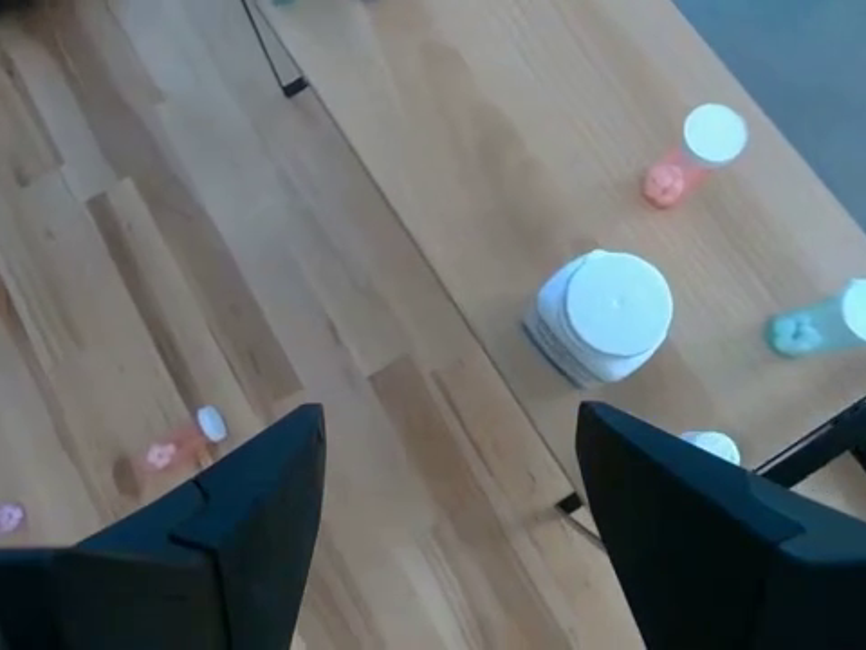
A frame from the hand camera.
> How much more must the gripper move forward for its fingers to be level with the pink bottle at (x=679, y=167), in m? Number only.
0.185
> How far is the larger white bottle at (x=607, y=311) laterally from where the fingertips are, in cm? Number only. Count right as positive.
+6.2
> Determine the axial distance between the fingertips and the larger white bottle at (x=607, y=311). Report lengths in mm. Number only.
106
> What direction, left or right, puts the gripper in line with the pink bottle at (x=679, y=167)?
right
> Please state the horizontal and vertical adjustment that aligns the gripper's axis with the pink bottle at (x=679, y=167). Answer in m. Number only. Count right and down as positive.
[+0.117, -0.030]
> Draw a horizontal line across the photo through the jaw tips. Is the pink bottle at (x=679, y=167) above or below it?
above
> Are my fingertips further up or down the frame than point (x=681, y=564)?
up
